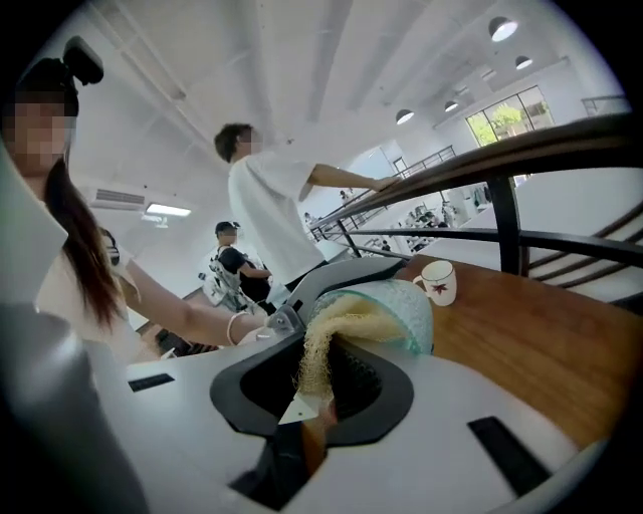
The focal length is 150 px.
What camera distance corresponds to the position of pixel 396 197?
57.9 centimetres

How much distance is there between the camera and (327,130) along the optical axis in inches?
127.37

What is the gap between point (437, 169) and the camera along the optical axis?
0.338 m

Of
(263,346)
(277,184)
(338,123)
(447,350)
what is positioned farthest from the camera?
(338,123)

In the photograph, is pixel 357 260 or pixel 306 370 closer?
pixel 306 370

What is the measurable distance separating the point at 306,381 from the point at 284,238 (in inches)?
24.27

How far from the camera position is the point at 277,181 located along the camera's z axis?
24.16 inches

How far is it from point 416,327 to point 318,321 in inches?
2.37

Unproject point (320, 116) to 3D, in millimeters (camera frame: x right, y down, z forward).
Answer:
(78, -3490, 2954)

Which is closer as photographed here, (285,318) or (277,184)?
(285,318)

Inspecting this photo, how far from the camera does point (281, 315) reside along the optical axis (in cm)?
12.9

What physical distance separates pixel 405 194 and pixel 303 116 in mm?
4000

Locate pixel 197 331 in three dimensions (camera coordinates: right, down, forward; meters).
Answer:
(-0.243, 0.150, 0.242)

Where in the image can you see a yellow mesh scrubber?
(327, 335)

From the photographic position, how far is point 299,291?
13.6 centimetres

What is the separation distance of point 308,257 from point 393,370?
2.091ft

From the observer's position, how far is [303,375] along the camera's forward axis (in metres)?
0.086

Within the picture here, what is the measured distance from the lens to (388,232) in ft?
2.779
